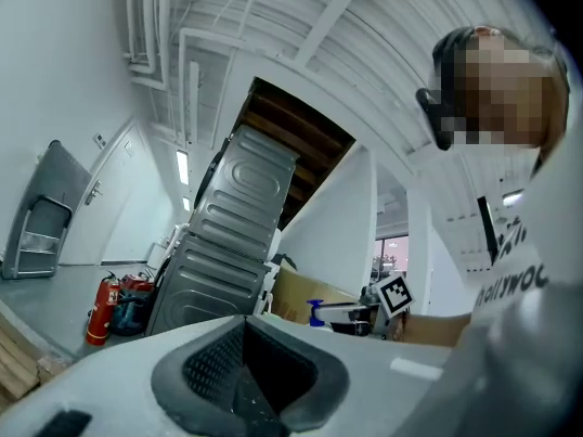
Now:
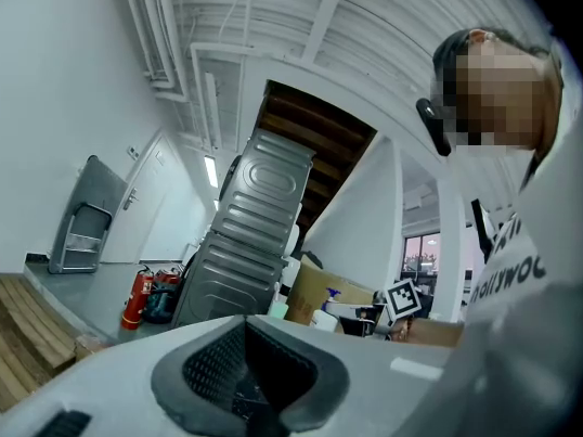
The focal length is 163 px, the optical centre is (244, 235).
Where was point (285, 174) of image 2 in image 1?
[269, 175]
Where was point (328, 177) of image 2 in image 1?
[304, 181]
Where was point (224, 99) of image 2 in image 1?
[205, 92]
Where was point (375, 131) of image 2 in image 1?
[353, 140]
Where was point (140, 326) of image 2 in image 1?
[107, 341]
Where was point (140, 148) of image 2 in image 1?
[108, 136]
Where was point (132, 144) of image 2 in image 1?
[100, 131]
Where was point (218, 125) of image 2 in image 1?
[195, 118]
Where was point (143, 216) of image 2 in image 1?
[107, 212]
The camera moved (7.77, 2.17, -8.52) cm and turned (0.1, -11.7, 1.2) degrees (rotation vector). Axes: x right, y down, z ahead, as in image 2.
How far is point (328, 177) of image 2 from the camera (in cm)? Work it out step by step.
Same point in image 1: (304, 181)
Lens distortion: too large to triangulate
Depth by eye ~ 190.8 cm
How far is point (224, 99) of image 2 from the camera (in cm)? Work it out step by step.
Same point in image 1: (205, 92)
Lens distortion: too large to triangulate
Depth by eye ~ 174.5 cm
